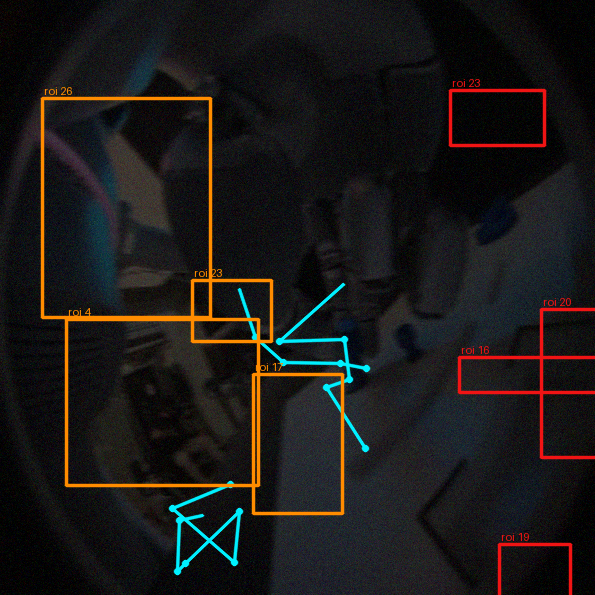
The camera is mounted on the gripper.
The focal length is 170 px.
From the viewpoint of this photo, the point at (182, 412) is 204 cm away.
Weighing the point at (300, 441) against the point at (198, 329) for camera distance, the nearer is the point at (300, 441).
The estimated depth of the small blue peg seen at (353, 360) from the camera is 12 cm.
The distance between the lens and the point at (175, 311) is 306 cm.
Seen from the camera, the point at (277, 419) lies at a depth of 19 cm.
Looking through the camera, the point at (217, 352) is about 139 cm away.
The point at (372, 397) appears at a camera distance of 10 cm.
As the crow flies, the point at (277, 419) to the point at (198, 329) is 352 cm.
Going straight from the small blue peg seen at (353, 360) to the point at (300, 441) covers 7 cm.
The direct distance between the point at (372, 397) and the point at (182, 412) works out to 311 cm.
